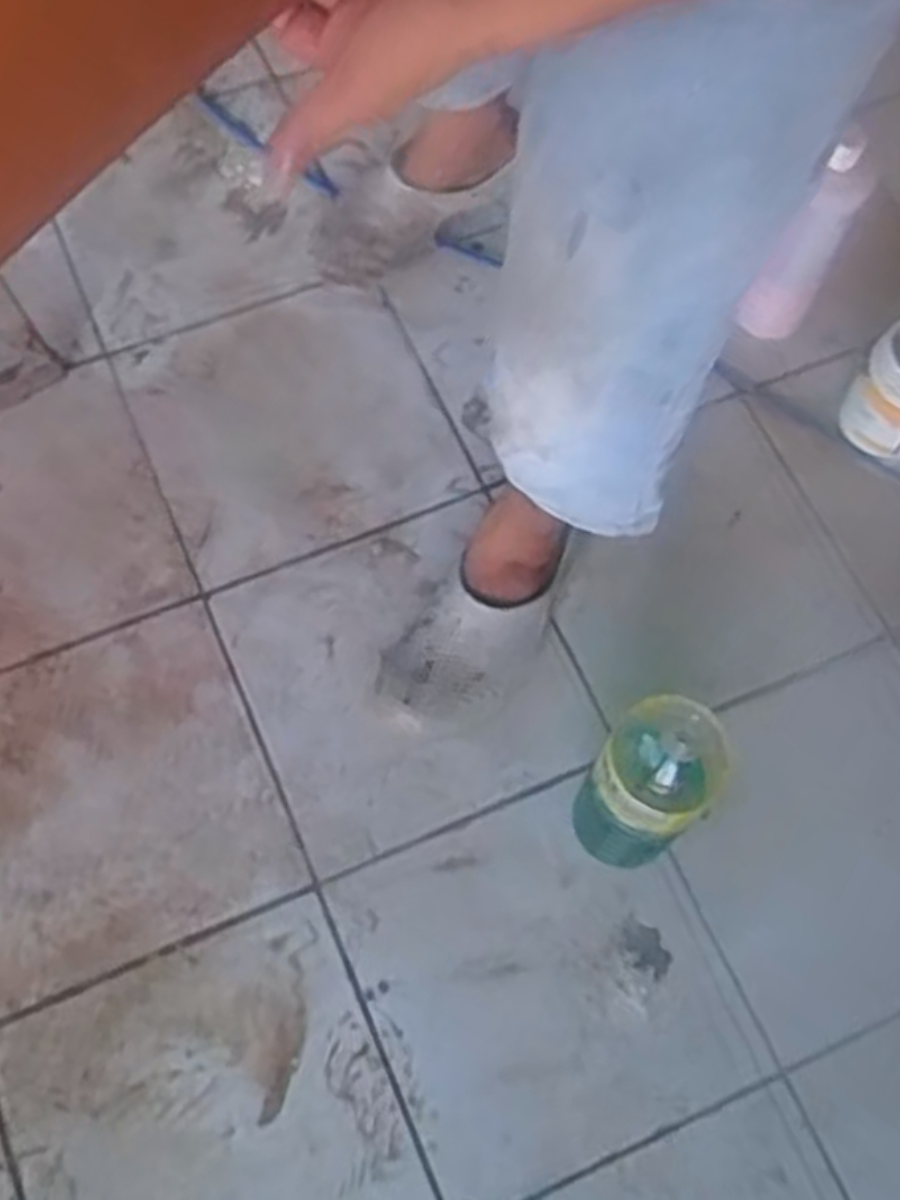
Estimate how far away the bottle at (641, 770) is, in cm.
90.0
